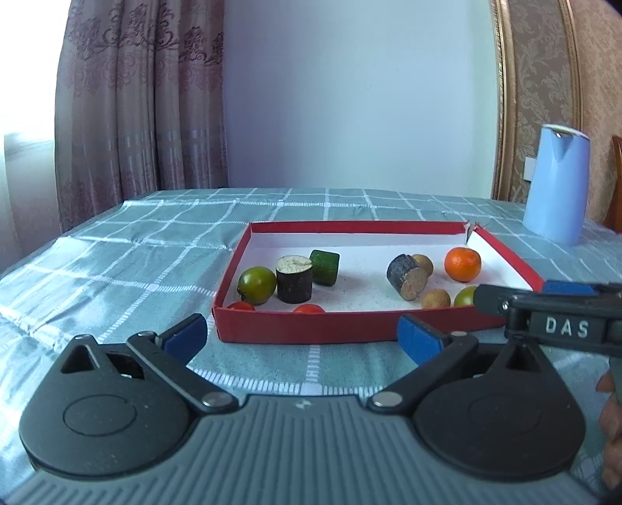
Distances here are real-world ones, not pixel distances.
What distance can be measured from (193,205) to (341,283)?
0.399m

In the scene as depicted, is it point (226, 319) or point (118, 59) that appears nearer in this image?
point (226, 319)

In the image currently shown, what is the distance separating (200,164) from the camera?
1.239 metres

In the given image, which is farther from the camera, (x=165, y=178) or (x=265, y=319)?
(x=165, y=178)

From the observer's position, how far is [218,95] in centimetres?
121.9

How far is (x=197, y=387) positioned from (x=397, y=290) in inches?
9.00

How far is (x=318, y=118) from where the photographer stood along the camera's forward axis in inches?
45.41

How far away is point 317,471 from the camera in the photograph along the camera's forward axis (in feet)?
0.132

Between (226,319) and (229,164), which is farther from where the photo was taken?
(229,164)

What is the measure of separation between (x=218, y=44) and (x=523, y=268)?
1.481 meters

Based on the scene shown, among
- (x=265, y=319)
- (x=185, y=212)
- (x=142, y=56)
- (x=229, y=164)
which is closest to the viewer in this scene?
(x=265, y=319)

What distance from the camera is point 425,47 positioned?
34.61 inches

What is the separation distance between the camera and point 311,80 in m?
1.095

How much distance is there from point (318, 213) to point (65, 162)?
2.441 ft

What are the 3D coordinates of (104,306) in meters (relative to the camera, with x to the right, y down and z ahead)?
(-0.203, 0.061, 0.241)

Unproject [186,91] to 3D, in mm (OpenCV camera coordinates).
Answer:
(-510, -675, 1056)

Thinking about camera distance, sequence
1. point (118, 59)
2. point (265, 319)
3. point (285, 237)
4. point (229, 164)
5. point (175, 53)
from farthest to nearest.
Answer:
point (229, 164)
point (175, 53)
point (118, 59)
point (285, 237)
point (265, 319)

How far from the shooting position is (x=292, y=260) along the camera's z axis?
26.8cm

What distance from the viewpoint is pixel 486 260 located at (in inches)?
12.91

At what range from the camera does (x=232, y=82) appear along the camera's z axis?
1.198 metres

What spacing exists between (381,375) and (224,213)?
41.5 cm

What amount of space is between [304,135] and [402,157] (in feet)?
1.405

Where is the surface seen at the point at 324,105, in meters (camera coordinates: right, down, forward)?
(0.088, -0.599, 1.121)
